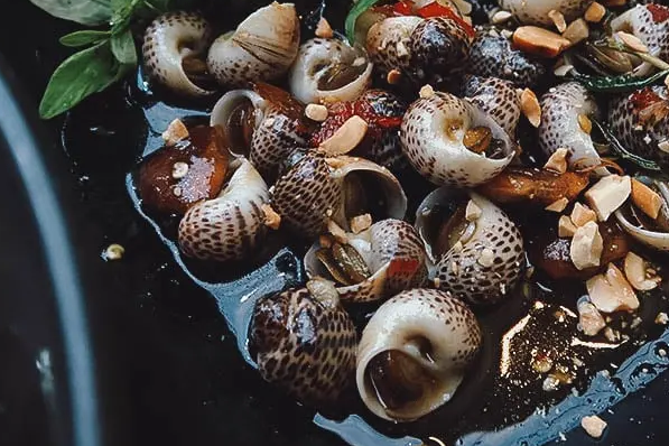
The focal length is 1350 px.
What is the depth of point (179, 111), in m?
0.309
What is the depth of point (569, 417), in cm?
26.8
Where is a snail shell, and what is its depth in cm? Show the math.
Pixel: (335, 192)
Opposite edges: (270, 193), (403, 192)
Size in the image = √((403 - 270)² + (193 - 192)²) = 133 px
Physical size ≈ 2.8 cm
Distance from the camera = focal length · physical size / size in the image = 1350 · 2.8 / 133 = 28.4 cm
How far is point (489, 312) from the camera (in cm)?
27.9
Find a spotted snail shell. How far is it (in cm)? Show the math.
Pixel: (416, 354)
Opposite edges: (372, 414), (456, 299)
Size in the image = √((456 - 372)² + (414 - 299)²) = 142 px
Physical size ≈ 2.8 cm
Distance from the camera = focal length · physical size / size in the image = 1350 · 2.8 / 142 = 26.6 cm
